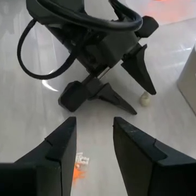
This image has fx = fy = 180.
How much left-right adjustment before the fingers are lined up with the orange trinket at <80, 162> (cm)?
1.2 centimeters left.

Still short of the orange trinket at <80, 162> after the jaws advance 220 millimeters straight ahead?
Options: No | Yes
No

